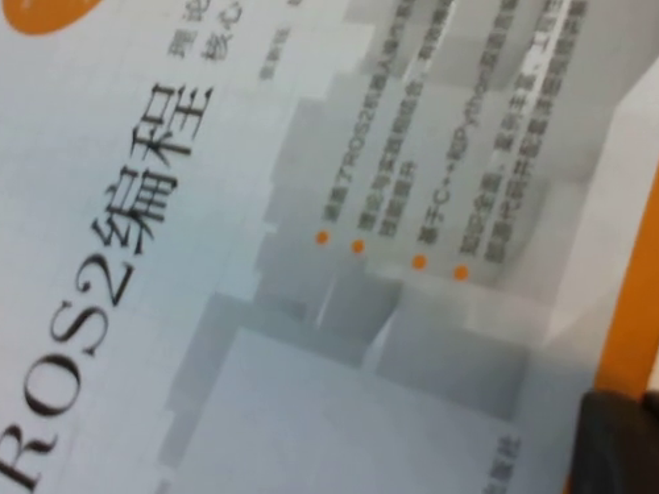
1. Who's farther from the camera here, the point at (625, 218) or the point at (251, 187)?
point at (251, 187)
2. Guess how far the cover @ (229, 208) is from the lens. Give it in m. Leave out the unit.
0.168
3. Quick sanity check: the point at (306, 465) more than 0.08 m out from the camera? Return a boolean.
True
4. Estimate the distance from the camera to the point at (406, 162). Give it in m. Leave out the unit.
0.155
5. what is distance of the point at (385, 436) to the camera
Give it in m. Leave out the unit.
0.142
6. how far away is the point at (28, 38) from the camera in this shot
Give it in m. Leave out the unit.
0.211
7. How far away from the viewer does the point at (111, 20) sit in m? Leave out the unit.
0.200
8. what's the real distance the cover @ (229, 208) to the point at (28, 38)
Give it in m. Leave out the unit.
0.087
